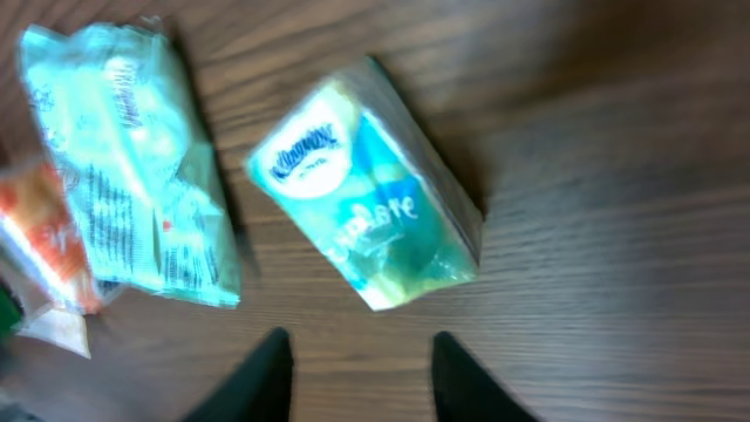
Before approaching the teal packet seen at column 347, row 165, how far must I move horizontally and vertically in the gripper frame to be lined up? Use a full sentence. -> The alignment correction needed for the teal packet seen at column 347, row 165 in the tool frame is 1cm left and 4cm up.
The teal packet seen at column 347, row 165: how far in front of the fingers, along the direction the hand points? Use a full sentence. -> The approach depth from the fingertips to the teal packet seen at column 347, row 165 is about 3cm.
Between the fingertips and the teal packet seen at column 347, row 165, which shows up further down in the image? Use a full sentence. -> In the image, the fingertips appear further down.
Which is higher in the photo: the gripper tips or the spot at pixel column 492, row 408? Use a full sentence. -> In the photo, the gripper tips appear higher than the spot at pixel column 492, row 408.
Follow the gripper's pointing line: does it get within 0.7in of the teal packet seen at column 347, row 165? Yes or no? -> No
